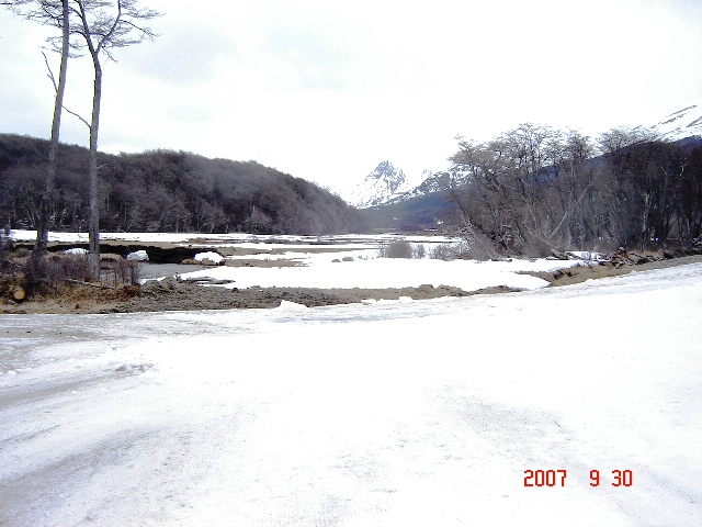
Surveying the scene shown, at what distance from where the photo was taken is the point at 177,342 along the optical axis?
22.7 ft

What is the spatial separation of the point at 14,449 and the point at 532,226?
39.3 metres

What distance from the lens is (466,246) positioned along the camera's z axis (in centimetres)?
3256

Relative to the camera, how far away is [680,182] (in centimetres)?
4584

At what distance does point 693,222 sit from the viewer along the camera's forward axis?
4625 cm

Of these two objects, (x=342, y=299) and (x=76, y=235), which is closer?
(x=342, y=299)

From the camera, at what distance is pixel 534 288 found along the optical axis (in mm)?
17516

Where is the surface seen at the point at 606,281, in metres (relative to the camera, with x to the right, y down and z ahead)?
(8.74, 0.62, 16.42)

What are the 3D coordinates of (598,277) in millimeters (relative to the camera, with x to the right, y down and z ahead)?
(10910, 605, 21141)

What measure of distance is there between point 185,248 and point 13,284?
3023 centimetres

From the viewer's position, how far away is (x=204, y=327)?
331 inches

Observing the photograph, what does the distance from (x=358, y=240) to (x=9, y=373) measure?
62.7m

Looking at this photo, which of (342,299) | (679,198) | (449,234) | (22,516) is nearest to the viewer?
(22,516)

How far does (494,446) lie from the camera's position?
364 cm

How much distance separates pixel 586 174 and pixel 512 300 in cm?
4088

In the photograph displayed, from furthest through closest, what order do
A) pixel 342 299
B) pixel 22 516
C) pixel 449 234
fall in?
1. pixel 449 234
2. pixel 342 299
3. pixel 22 516

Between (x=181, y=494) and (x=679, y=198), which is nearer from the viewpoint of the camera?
(x=181, y=494)

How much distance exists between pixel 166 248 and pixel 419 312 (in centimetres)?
3542

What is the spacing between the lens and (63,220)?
7906cm

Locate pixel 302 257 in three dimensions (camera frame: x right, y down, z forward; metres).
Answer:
(-3.52, -0.43, 34.53)

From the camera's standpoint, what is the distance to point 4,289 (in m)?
11.5

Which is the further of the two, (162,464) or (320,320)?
(320,320)

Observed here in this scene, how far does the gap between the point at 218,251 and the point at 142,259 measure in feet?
21.5
